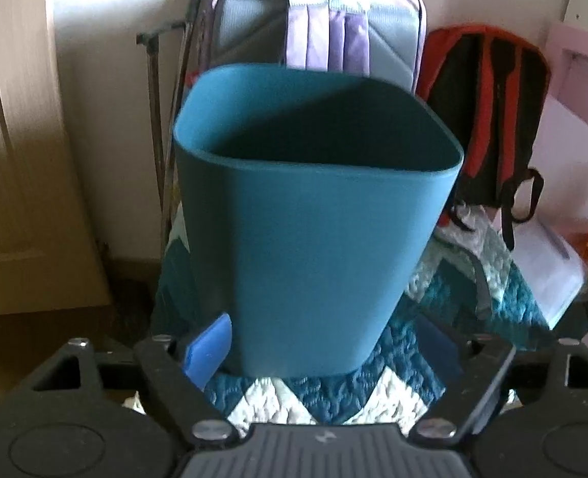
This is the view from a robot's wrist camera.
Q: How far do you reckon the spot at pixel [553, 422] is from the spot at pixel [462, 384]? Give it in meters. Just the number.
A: 0.023
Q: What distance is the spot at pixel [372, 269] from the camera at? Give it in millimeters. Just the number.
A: 293
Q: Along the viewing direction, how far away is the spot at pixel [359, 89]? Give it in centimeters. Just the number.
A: 40.6
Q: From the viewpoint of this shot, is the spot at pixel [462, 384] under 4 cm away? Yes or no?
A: No.
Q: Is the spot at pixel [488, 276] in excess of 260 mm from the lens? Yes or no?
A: Yes.
